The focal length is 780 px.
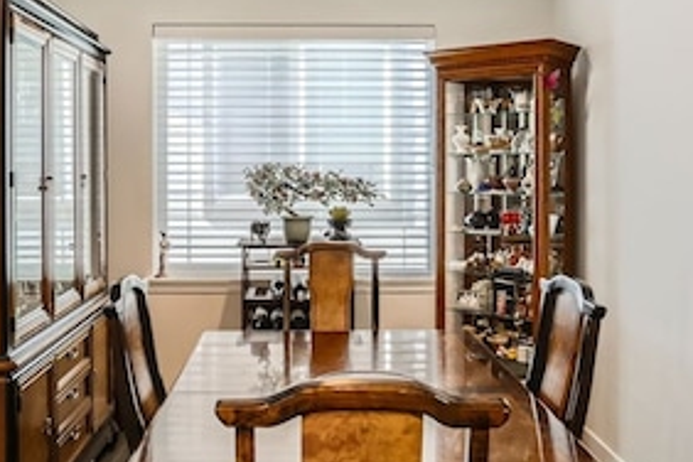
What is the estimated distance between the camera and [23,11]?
107 inches

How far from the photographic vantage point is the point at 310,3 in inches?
172

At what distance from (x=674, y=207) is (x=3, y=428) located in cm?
254

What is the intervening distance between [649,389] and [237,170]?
245cm

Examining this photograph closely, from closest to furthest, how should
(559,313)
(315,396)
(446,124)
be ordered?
1. (315,396)
2. (559,313)
3. (446,124)

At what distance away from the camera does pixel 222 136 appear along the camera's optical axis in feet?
14.7

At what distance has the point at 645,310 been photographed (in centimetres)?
331

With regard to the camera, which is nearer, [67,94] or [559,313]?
[559,313]

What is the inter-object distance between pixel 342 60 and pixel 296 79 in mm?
296

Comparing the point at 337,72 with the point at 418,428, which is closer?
the point at 418,428

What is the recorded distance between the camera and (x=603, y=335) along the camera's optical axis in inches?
148

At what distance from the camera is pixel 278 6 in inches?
172

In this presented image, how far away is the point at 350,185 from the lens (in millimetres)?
4312

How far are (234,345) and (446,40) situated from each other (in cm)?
240

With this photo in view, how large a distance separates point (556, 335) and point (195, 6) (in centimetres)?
294

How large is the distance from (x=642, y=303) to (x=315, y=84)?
217 centimetres

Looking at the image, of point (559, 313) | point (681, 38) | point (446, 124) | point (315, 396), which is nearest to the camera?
point (315, 396)

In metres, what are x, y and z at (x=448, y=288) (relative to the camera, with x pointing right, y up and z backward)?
(0.55, -0.31, -4.32)

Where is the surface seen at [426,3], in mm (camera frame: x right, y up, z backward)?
(456, 1314, -4424)

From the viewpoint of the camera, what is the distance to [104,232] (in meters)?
4.13

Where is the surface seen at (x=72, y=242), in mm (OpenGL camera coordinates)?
(-1258, -46, -3534)

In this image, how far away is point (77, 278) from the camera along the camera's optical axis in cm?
359

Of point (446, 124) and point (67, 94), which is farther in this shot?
point (446, 124)
